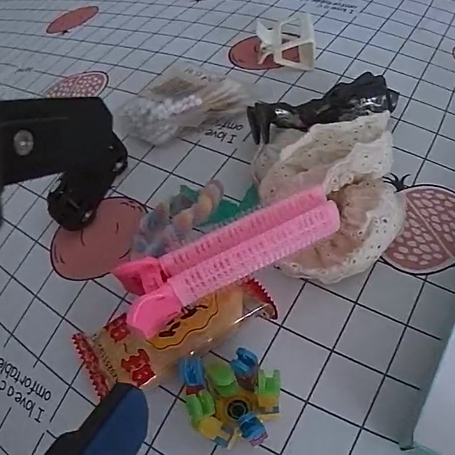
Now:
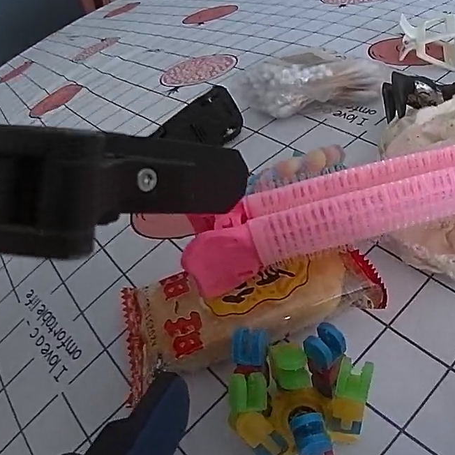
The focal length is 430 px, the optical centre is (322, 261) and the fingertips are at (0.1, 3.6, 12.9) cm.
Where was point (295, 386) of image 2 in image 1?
[231, 393]
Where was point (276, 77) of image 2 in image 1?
[153, 112]
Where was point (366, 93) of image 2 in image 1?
[233, 111]
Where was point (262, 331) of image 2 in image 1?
[197, 359]
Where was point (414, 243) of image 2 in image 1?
[291, 262]
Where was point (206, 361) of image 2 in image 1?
[157, 383]
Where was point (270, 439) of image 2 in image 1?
[222, 431]
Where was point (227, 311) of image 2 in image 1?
[165, 344]
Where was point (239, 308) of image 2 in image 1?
[173, 340]
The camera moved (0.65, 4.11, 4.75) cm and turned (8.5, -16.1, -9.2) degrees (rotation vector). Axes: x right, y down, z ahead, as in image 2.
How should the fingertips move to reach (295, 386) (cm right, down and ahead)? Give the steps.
Same point in image 1: (231, 393)
Lens distortion: too large to triangulate
Estimated depth ~ 11.5 cm
Right of the camera = (x - centre x) * depth / focal length = (295 - 322) * 11.5 / 430 = -0.7 cm
Down from the camera = (y - centre y) * depth / focal length = (386 - 261) * 11.5 / 430 = 3.3 cm
Offset = (right, down, depth) - fingertips = (-0.7, 3.3, 11.5) - (0.1, 3.6, 12.9) = (-0.8, -0.3, -1.4) cm
If I closed now, would that point be between the fingertips? yes
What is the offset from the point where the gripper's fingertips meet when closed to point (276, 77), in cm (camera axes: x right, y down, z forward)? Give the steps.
Same point in image 1: (153, 112)
Lens distortion: significant, but it mostly cancels in the depth
Without the rotation = (153, 112) rotated by (-8.5, 16.1, 9.2) degrees = (303, 174)
Disparity in y = 174 - 77 = 97 px
Pixels from centre = 174 - 261 = -87 px
Depth = (focal length * move down - pixels from centre * move ahead) / disparity = (430 * 4.11 - (-87) * 4.75) / 97 = (1767.3 - (-413.25)) / 97 = 2180.55 / 97 = 22.5 cm
Right of the camera ~ -2.6 cm
Down from the camera ~ -10.4 cm
Offset = (right, down, depth) - fingertips = (-2.6, -10.4, 22.5) - (0.1, 3.6, 12.9) = (-2.7, -14.0, 9.6) cm
If I closed now, would that point be between the fingertips? no
